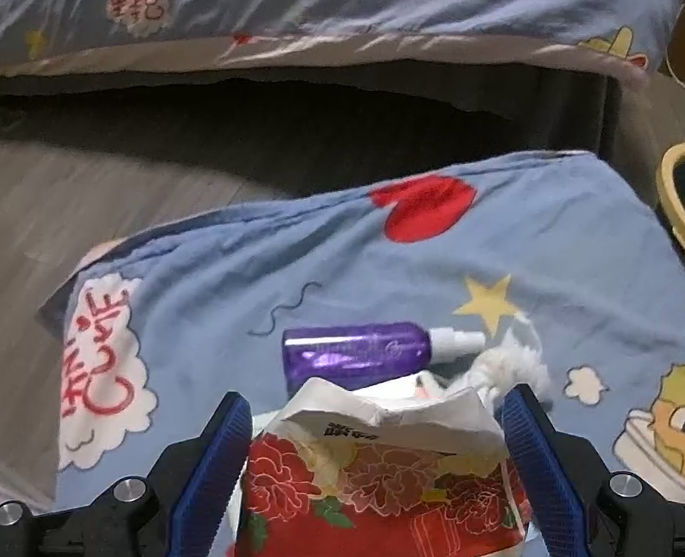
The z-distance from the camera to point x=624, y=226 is 34.9cm.
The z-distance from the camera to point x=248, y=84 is 95.8cm.
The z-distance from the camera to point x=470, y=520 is 11.3cm.
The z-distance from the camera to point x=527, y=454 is 9.1cm.
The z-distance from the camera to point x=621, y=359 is 27.7cm.
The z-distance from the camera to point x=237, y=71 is 68.8cm.
